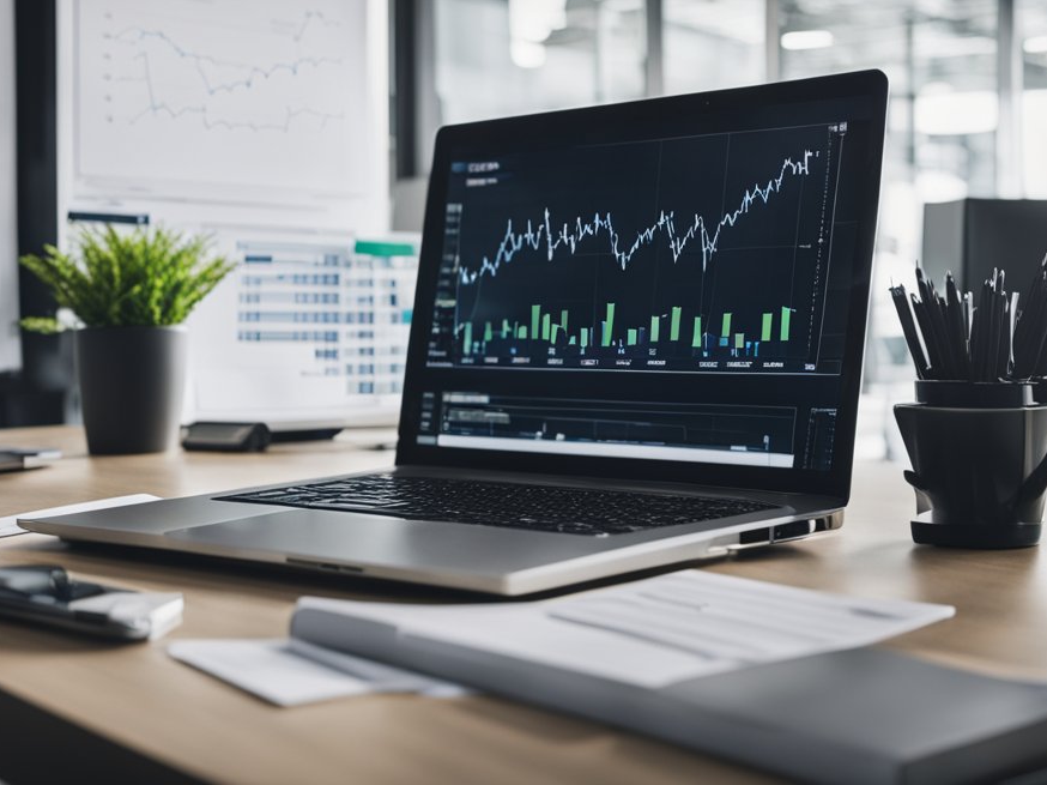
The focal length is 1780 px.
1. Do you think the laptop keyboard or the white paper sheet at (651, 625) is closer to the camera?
The nearer one is the white paper sheet.
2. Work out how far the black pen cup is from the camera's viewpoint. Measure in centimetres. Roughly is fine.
About 89 centimeters from the camera.
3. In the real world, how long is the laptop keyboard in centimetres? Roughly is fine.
Somewhere around 29 centimeters.
